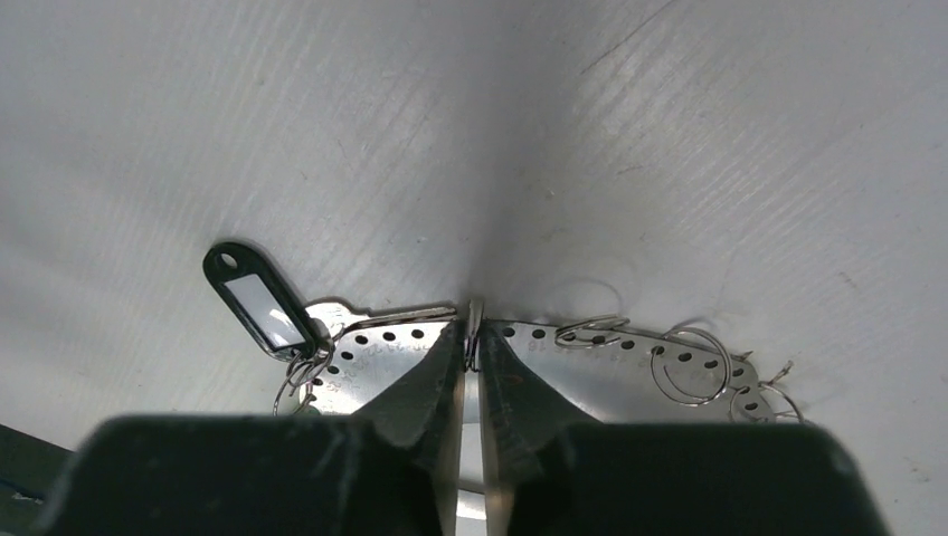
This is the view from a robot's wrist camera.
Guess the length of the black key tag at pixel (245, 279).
close to 0.047 m
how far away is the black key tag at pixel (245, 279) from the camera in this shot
The depth is 0.148 m.
